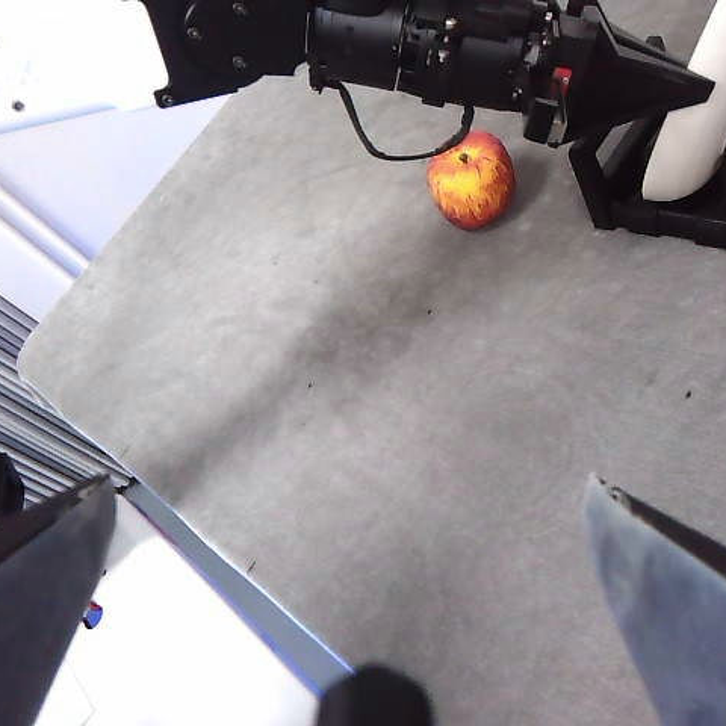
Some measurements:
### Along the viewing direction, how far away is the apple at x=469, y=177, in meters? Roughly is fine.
0.54 meters

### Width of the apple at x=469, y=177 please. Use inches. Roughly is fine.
3 inches

